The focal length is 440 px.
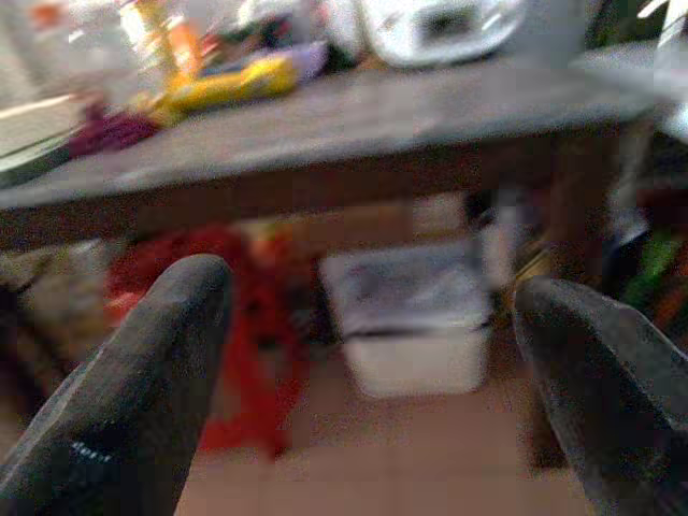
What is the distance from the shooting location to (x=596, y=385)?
2.85 inches

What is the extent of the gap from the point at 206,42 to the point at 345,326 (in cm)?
67.0

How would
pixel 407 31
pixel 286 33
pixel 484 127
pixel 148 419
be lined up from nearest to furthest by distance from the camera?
pixel 148 419
pixel 484 127
pixel 407 31
pixel 286 33

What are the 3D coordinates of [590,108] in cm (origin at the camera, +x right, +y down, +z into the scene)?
(26.5, -16.4, 47.2)

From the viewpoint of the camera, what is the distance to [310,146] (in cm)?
51.3

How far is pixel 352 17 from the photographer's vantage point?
951 mm

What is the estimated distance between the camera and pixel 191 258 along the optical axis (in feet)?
0.310

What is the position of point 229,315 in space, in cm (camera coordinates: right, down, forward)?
(-2.7, 1.3, 9.9)

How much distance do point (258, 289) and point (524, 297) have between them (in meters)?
0.935

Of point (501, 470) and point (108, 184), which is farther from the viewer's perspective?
point (501, 470)

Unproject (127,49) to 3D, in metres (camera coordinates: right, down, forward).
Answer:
(-0.516, -0.489, 1.012)

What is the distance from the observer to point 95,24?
98.4 cm

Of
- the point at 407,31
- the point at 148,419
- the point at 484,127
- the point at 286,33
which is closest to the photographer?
the point at 148,419

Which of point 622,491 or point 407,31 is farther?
point 407,31

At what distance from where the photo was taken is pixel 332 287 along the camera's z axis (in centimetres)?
108.2

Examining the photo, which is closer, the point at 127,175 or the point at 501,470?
the point at 127,175

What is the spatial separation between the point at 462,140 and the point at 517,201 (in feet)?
2.233

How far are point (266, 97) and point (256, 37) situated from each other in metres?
0.226

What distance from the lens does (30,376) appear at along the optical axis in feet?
2.852

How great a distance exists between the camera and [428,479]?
2.839ft

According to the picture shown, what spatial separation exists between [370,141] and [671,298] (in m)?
0.863

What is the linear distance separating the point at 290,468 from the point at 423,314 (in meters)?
0.435

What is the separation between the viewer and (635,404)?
0.063 meters
